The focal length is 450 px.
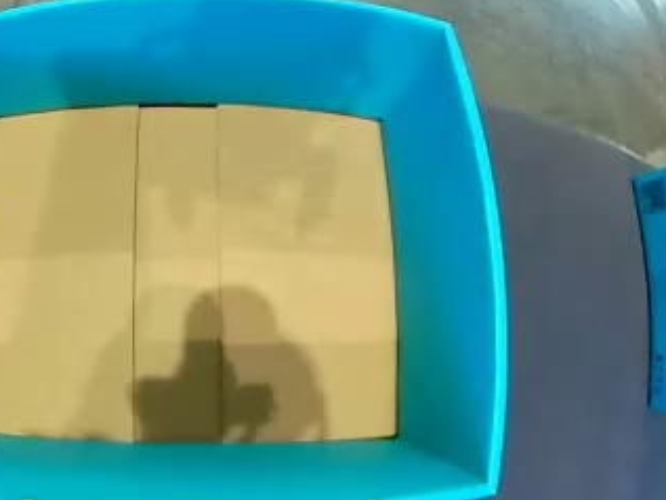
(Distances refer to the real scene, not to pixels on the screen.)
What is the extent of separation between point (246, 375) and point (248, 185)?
0.150m

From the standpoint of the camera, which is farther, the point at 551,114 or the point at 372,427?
the point at 551,114

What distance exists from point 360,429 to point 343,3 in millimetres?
313

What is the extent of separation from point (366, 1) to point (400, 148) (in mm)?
1362

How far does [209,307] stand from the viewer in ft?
1.065

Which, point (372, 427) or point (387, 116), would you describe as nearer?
point (372, 427)

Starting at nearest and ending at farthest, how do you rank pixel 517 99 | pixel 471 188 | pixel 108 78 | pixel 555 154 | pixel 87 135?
pixel 471 188 < pixel 108 78 < pixel 87 135 < pixel 555 154 < pixel 517 99

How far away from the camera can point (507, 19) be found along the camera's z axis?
1.666 m

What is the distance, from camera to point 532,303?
42.4 cm

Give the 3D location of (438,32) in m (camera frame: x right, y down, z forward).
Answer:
(0.083, -0.153, 0.283)

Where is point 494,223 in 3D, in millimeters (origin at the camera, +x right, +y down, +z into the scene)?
(97, -19, 254)

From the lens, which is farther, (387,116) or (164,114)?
(387,116)

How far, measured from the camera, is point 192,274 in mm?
326

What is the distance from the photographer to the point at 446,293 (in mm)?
297

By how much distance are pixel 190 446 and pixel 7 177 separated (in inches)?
10.66

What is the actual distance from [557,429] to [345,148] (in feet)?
1.167

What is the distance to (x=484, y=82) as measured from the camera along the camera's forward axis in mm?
1501

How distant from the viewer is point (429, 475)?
24.0 centimetres

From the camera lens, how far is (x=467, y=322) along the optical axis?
270 mm

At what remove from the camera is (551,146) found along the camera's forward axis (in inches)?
18.96

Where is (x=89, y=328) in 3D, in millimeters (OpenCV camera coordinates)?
(-182, 56, 294)

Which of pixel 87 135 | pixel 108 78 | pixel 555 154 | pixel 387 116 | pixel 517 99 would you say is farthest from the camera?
pixel 517 99

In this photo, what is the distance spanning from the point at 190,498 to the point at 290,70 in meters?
0.301
